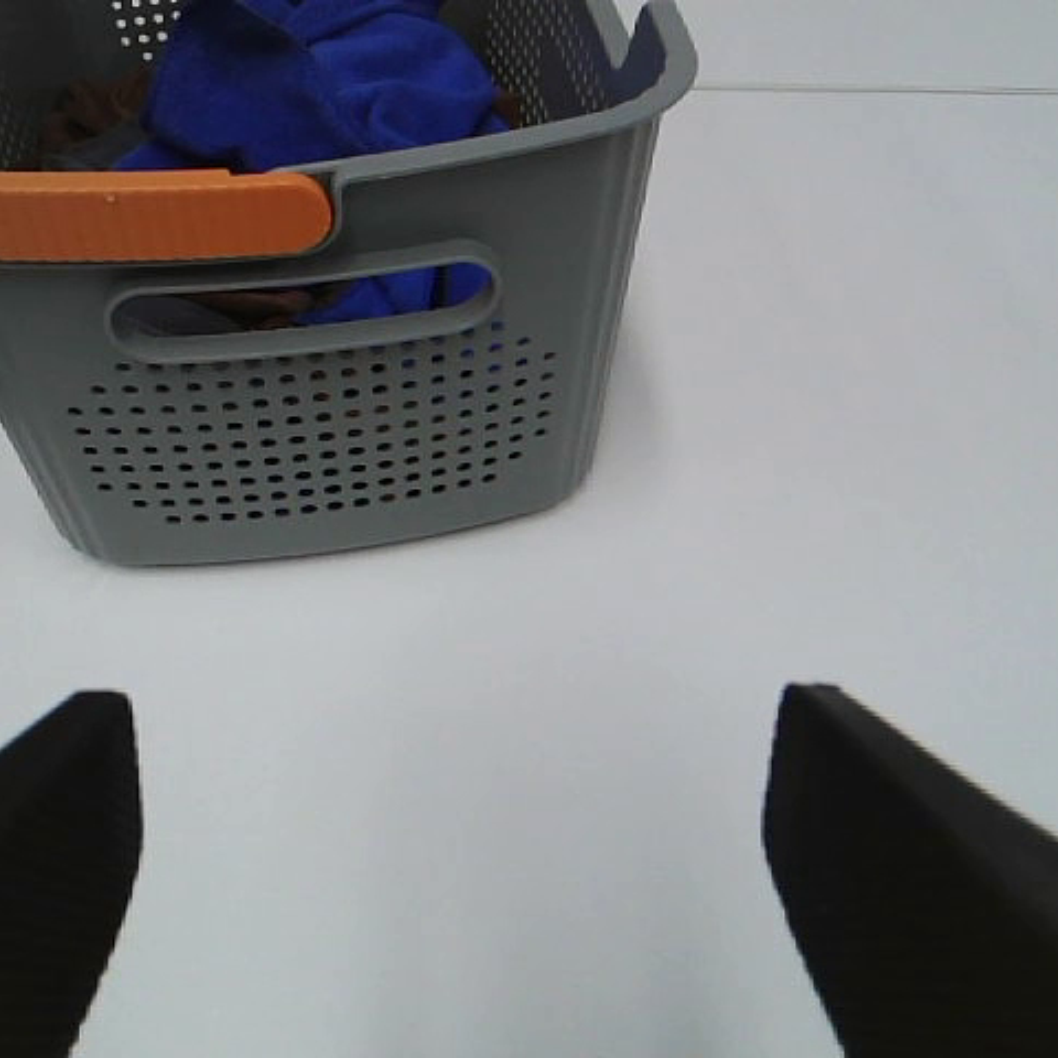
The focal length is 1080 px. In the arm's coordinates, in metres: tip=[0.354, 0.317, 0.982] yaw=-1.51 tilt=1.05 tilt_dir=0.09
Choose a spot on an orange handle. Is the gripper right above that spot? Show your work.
Orange handle: pixel (62, 210)
Spot straight below the gripper: below the picture
Gap right in the picture ≈ -0.106 m
Gap up in the picture ≈ 0.190 m
Picture right, in the arm's axes = (cos(yaw), sin(yaw)) = (cos(-1.51), sin(-1.51)) = (0.061, -0.998)
Picture up, in the arm's axes = (-sin(yaw), cos(yaw)) = (0.998, 0.061)
Move = gap right · picture right + gap up · picture up = -0.106 · (0.061, -0.998) + 0.190 · (0.998, 0.061) = (0.183, 0.117) m
New position = tip + move = (0.354, 0.317) + (0.183, 0.117) = (0.537, 0.434) m
Length of the move = √(0.183² + 0.117²) = 0.217 m
Lined up (within 0.02 m)? 0.217 ≥ 0.02, so no
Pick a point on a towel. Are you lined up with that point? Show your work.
Towel: pixel (329, 91)
Spot straight below the gripper: below the picture
Gap right in the picture ≈ -0.055 m
Gap up in the picture ≈ 0.374 m
Picture right, in the arm's axes = (cos(yaw), sin(yaw)) = (cos(-1.51), sin(-1.51)) = (0.061, -0.998)
Picture up, in the arm's axes = (-sin(yaw), cos(yaw)) = (0.998, 0.061)
Move = gap right · picture right + gap up · picture up = -0.055 · (0.061, -0.998) + 0.374 · (0.998, 0.061) = (0.370, 0.078) m
New position = tip + move = (0.354, 0.317) + (0.370, 0.078) = (0.724, 0.395) m
Length of the move = √(0.370² + 0.078²) = 0.378 m
Lined up (within 0.02 m)? 0.378 ≥ 0.02, so no
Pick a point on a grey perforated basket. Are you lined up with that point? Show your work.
Grey perforated basket: pixel (327, 422)
Spot straight below the gripper: below the picture
Gap right in the picture ≈ -0.047 m
Gap up in the picture ≈ 0.206 m
Picture right, in the arm's axes = (cos(yaw), sin(yaw)) = (cos(-1.51), sin(-1.51)) = (0.061, -0.998)
Picture up, in the arm's axes = (-sin(yaw), cos(yaw)) = (0.998, 0.061)
Move = gap right · picture right + gap up · picture up = -0.047 · (0.061, -0.998) + 0.206 · (0.998, 0.061) = (0.203, 0.059) m
New position = tip + move = (0.354, 0.317) + (0.203, 0.059) = (0.557, 0.376) m
Length of the move = √(0.203² + 0.059²) = 0.211 m
Lined up (within 0.02 m)? 0.211 ≥ 0.02, so no
